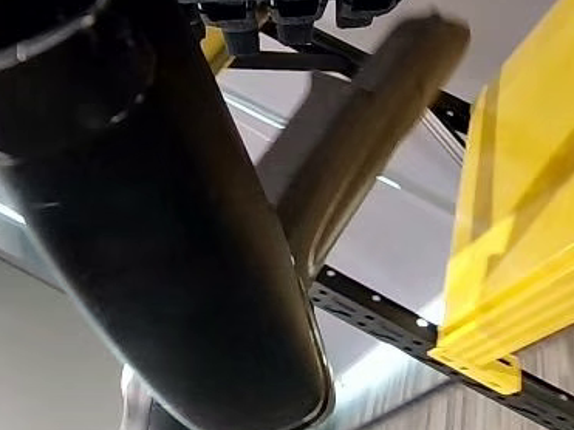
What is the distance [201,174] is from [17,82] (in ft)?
0.078

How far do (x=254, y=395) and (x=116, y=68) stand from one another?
59mm

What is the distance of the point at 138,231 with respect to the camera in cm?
6.0

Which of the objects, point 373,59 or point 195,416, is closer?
point 195,416

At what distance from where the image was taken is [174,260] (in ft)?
0.210

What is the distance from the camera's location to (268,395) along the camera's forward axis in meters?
0.085

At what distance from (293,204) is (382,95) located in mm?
61

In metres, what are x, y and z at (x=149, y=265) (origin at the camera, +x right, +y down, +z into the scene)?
(-0.019, 0.007, 0.064)

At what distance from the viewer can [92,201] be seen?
5.8 centimetres

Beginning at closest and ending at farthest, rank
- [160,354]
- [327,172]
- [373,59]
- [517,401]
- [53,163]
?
[53,163]
[160,354]
[327,172]
[373,59]
[517,401]

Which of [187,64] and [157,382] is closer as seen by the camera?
[187,64]

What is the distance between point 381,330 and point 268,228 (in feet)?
1.814

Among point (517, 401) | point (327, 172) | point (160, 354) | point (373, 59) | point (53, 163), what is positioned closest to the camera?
point (53, 163)

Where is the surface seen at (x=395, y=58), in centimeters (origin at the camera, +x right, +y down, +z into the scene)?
(4.0, -5.8, 17.0)

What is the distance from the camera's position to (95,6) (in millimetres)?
47

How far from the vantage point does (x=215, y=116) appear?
0.063 metres

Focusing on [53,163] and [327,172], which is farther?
[327,172]

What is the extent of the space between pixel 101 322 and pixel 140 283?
1.3cm

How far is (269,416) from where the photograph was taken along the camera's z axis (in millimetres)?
88

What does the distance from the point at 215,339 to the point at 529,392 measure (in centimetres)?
58.3

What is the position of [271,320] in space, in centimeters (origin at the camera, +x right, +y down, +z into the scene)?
(-0.3, 1.7, 7.7)

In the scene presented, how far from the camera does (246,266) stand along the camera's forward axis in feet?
0.228

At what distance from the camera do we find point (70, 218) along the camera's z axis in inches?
2.31
